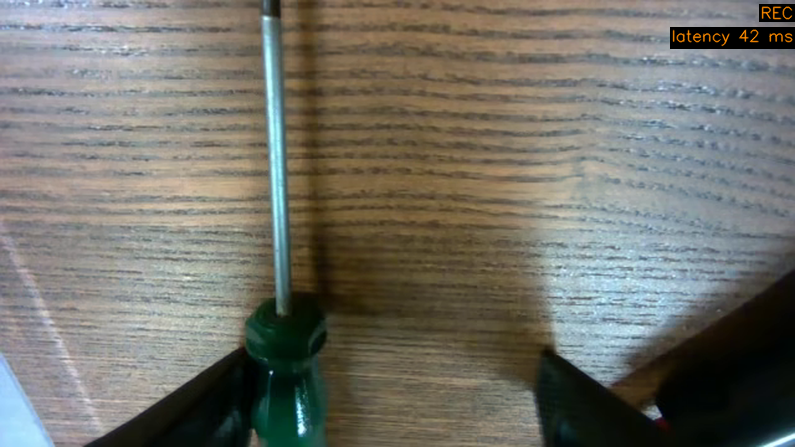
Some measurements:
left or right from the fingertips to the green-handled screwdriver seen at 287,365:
Left.
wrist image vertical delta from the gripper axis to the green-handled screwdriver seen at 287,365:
10 mm up.
